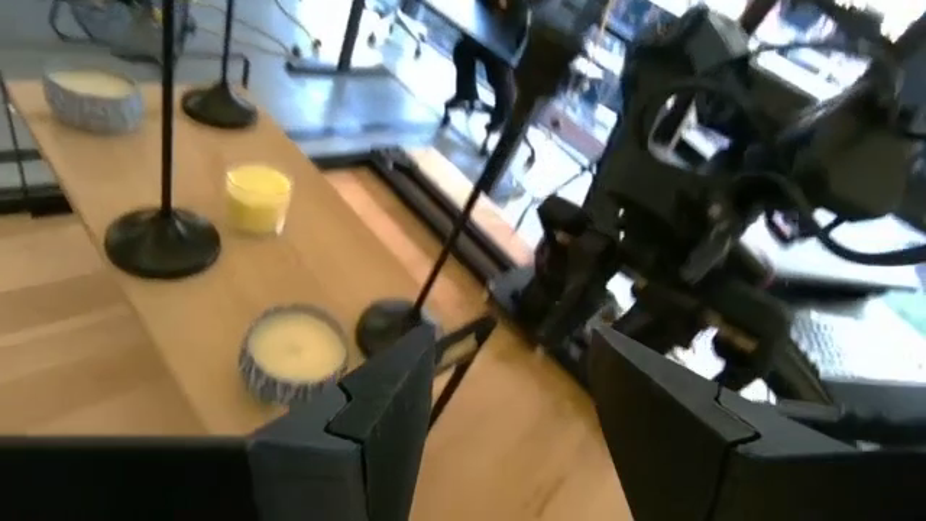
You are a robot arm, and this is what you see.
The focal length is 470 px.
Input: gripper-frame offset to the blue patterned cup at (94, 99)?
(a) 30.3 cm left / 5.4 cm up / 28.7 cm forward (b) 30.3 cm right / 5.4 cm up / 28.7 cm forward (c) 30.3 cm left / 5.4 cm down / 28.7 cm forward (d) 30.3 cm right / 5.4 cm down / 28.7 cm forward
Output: a
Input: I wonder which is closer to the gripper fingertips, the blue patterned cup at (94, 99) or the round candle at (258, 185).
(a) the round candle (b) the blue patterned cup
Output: a
